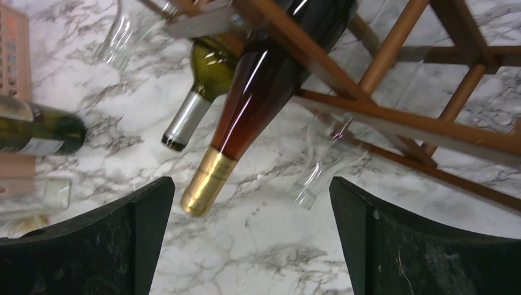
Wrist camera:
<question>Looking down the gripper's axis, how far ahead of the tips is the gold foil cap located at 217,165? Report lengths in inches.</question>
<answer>2.1in</answer>
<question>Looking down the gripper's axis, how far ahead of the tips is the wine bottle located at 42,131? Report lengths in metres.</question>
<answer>0.167m</answer>
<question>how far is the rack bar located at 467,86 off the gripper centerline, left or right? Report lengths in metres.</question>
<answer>right by 0.184m</answer>
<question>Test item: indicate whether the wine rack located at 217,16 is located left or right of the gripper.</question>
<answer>left</answer>
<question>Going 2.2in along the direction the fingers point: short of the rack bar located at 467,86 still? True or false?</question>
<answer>true</answer>
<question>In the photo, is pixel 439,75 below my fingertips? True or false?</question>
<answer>false</answer>
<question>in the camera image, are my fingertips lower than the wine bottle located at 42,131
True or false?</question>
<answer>true</answer>
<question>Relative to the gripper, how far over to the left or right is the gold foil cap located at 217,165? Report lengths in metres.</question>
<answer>left by 0.032m</answer>
